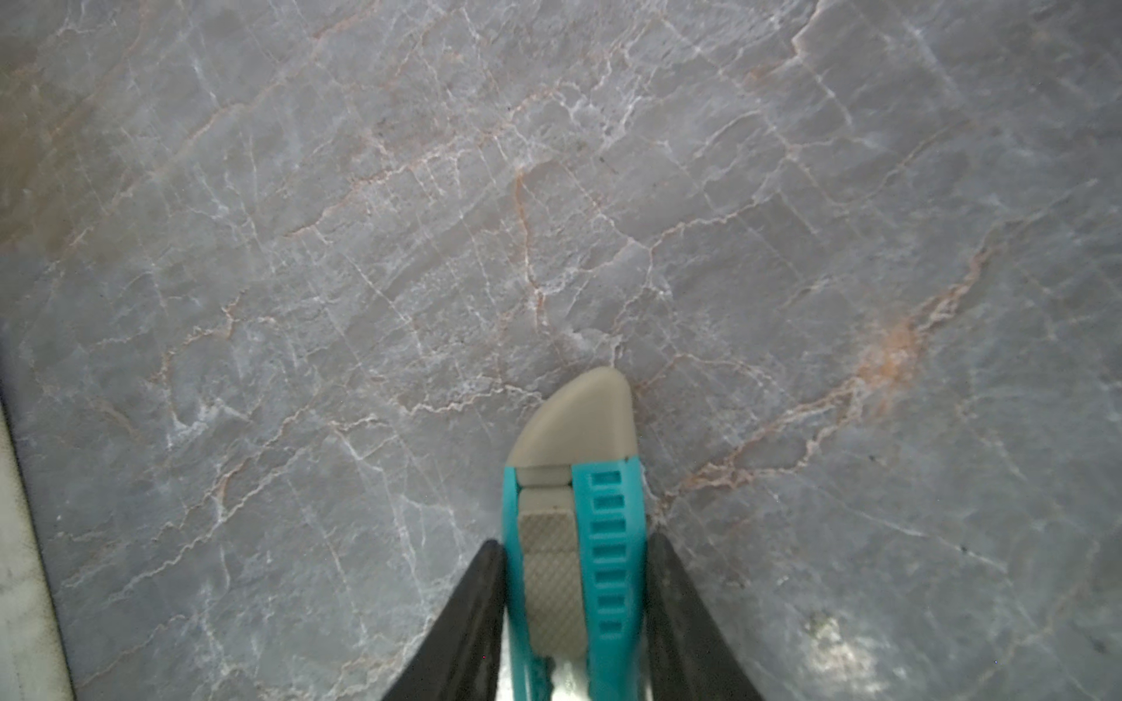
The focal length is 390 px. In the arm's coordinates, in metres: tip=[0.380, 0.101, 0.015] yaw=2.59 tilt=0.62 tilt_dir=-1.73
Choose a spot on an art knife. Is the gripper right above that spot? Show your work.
Art knife: pixel (577, 485)
Going straight down, the gripper lands at: (571, 565)
Error right in the picture ≈ 0.004 m
Error up in the picture ≈ 0.020 m
Picture right, in the arm's axes = (cos(yaw), sin(yaw)) = (cos(2.59), sin(2.59)) = (-0.852, 0.524)
Picture up, in the arm's axes = (-sin(yaw), cos(yaw)) = (-0.524, -0.852)
Move = error right × picture right + error up × picture up = 0.004 × (-0.852, 0.524) + 0.020 × (-0.524, -0.852) = (-0.014, -0.015) m
New position = tip + move = (0.380, 0.101) + (-0.014, -0.015) = (0.366, 0.086) m
Length of the move = √((-0.014)² + (-0.015)²) = 0.021 m
Lined up (within 0.02 m)? 0.021 ≥ 0.02, so no
